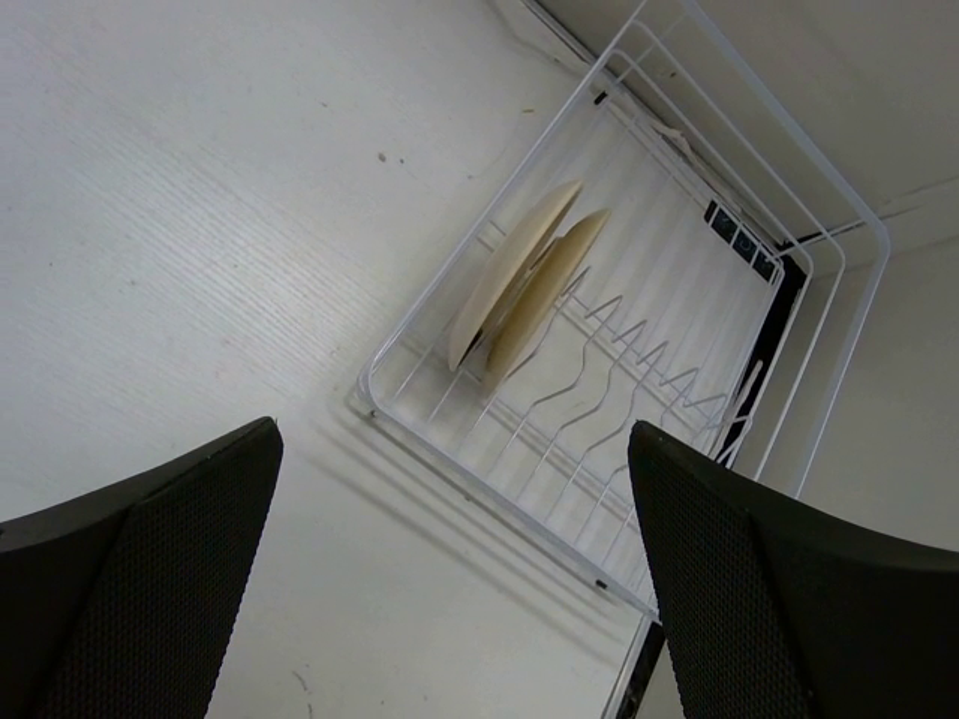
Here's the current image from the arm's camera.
Prompt: which one closer to camera, the beige plate at pixel <507, 268> or the dish rack?
[a] the dish rack
[b] the beige plate
Response: b

Prompt: What's the end-to-end length of the beige plate at pixel <507, 268>?
[a] 3 inches
[b] 2 inches
[c] 5 inches
[d] 8 inches
Response: c

